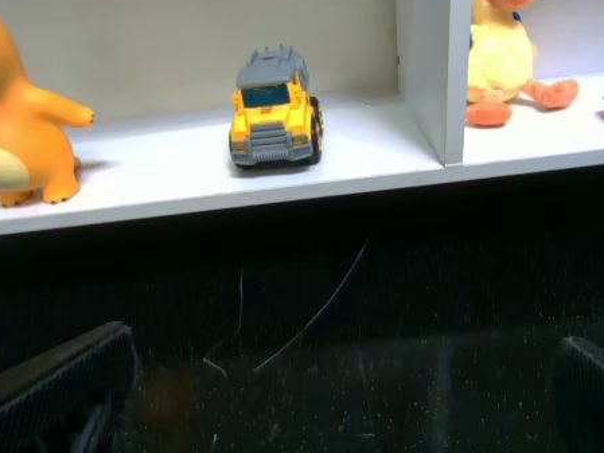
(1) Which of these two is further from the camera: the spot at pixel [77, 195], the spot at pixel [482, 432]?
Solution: the spot at pixel [77, 195]
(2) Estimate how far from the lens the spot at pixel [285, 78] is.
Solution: 29.1 centimetres
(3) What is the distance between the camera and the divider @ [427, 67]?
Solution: 30.9 centimetres
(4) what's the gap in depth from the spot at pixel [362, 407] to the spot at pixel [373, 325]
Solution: 5.1 centimetres
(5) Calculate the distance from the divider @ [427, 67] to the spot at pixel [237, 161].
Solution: 15.1 centimetres
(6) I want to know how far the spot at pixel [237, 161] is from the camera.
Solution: 30.4 centimetres
